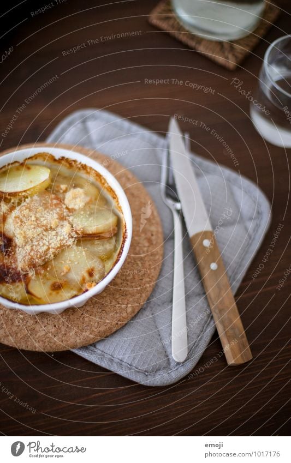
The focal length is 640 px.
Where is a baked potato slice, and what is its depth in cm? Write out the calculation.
Position in the image: (77, 267)
Edge pixels: (48, 262), (105, 273)
Span in pixels = √((105 - 48)² + (273 - 262)²) = 58 px
Real span ≈ 4.2 cm
Depth = focal length × real span / span in pixels = 640 × 4.2 / 58 = 46.3 cm
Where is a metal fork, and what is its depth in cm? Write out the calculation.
Position in the image: (178, 259)
Edge pixels: (167, 135), (182, 361)
Span in pixels = √((182 - 167)² + (361 - 135)²) = 226 px
Real span ≈ 18.0 cm
Depth = focal length × real span / span in pixels = 640 × 18.0 / 226 = 51.0 cm
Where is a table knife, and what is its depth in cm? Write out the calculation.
Position in the image: (208, 253)
Edge pixels: (171, 120), (238, 364)
Span in pixels = √((238 - 171)² + (364 - 120)²) = 253 px
Real span ≈ 20.2 cm
Depth = focal length × real span / span in pixels = 640 × 20.2 / 253 = 51.1 cm
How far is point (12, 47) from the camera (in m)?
0.583
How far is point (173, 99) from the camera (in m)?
0.581
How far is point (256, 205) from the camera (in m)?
0.540
